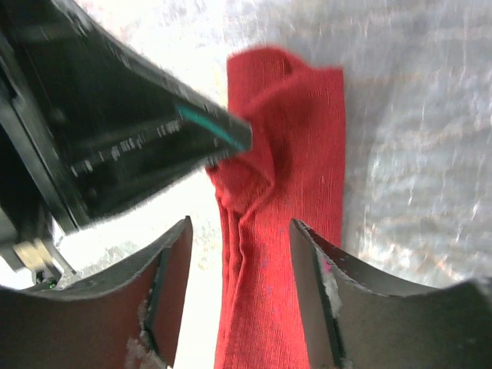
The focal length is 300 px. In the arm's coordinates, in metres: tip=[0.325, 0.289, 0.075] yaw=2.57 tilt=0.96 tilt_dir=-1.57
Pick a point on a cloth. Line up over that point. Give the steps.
Cloth: at (289, 178)
Spot straight below the gripper: (285, 212)
Gap right in the picture: about 0.004 m
Gap up in the picture: about 0.022 m
Picture right, in the arm's axes = (cos(yaw), sin(yaw)) = (cos(2.57), sin(2.57)) = (-0.841, 0.541)
Picture up, in the arm's axes = (-sin(yaw), cos(yaw)) = (-0.541, -0.841)
Move = gap right * picture right + gap up * picture up = 0.004 * (-0.841, 0.541) + 0.022 * (-0.541, -0.841) = (-0.015, -0.016) m
Goal = tip + move = (0.325, 0.289) + (-0.015, -0.016) = (0.310, 0.273) m
Length of the move = sqrt((-0.015)^2 + (-0.016)^2) = 0.022 m
Lined up before moving (within 0.02 m)? 0.022 >= 0.02, so no
